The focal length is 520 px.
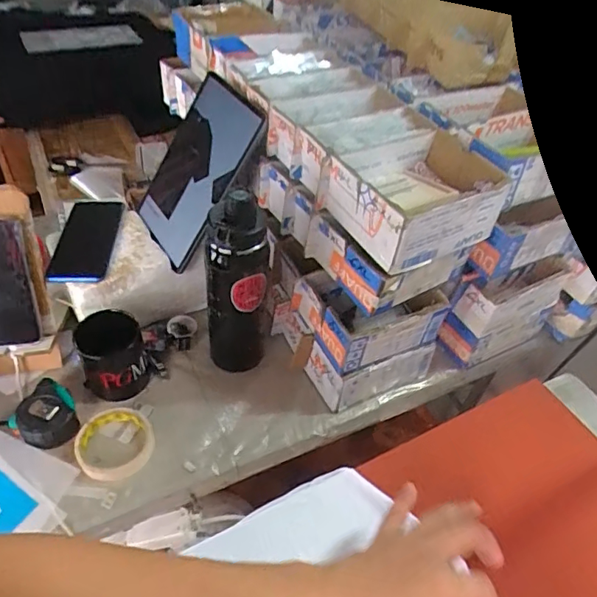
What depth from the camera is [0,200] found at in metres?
0.655

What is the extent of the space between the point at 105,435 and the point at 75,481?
68 millimetres

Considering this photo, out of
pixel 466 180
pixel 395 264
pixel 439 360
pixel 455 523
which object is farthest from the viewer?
pixel 439 360

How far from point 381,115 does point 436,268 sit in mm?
214

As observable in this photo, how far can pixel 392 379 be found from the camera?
2.435 feet

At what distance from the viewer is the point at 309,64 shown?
763mm

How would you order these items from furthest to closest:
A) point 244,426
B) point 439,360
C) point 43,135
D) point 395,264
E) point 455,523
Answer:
point 43,135
point 439,360
point 244,426
point 395,264
point 455,523

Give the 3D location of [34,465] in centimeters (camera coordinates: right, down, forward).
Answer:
(-32.6, 20.6, 63.9)

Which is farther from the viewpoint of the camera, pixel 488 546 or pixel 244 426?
pixel 244 426

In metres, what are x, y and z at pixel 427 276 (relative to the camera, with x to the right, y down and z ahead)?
(0.159, -0.028, 0.635)

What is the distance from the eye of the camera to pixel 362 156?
2.001 ft

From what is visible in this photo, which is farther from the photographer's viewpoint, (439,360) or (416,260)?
(439,360)

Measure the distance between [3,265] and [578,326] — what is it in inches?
33.02

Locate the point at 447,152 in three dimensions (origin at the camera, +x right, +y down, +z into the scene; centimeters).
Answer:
(18.6, -18.4, 65.0)

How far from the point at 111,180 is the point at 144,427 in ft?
2.337

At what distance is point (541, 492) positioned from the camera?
1.694 ft

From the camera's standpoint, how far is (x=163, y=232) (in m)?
0.775

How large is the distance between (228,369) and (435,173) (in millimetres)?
396

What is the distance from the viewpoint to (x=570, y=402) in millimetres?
610

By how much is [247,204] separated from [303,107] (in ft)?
0.605

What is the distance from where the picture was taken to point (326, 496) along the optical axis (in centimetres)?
49.4

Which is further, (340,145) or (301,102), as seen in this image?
(301,102)

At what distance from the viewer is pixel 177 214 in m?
0.769
